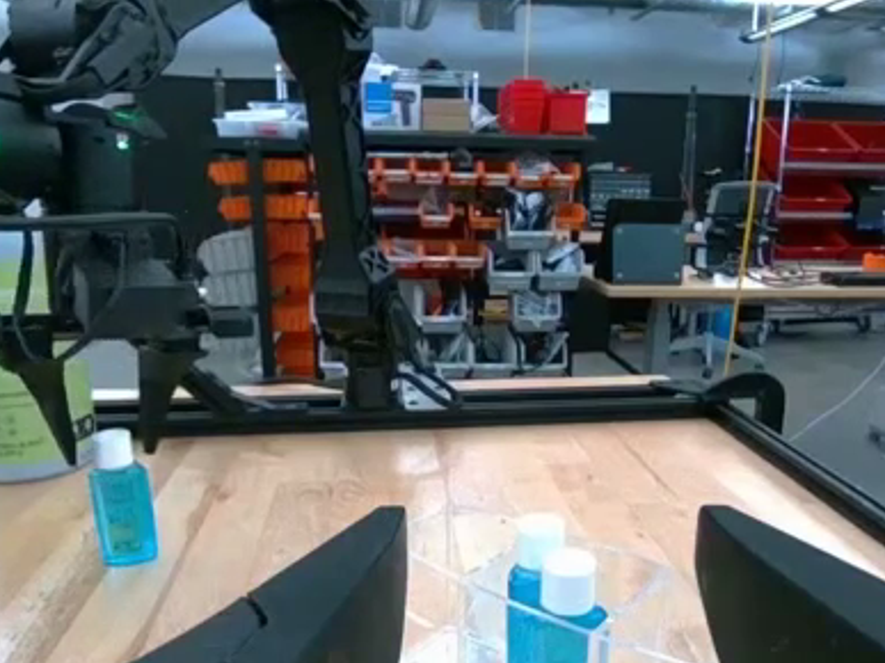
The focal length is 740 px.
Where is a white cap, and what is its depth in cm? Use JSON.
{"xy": [565, 586], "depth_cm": 30.2}
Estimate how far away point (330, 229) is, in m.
0.681
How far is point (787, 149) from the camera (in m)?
4.799
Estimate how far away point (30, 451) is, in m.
0.606
